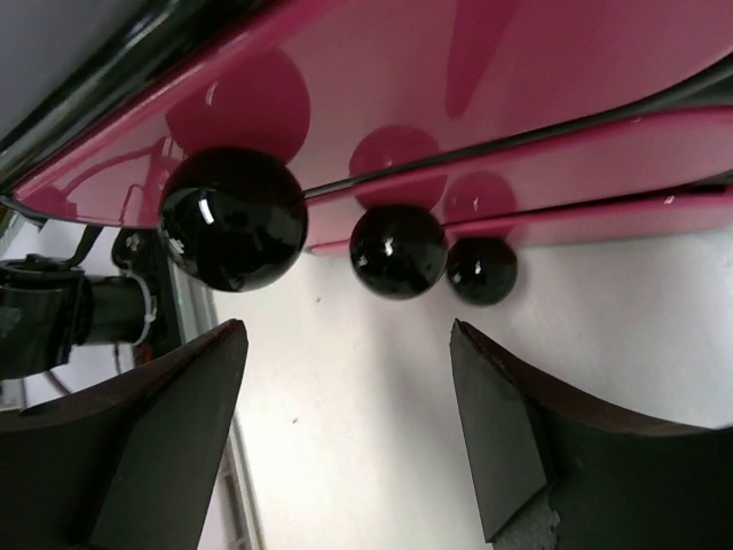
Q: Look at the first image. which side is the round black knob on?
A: left
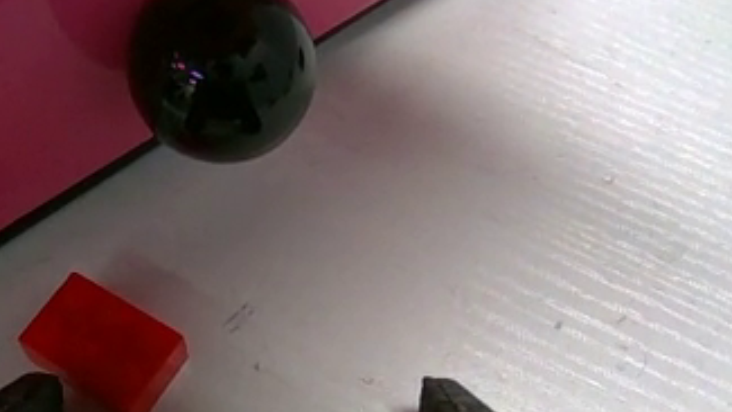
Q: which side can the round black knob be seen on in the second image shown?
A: left
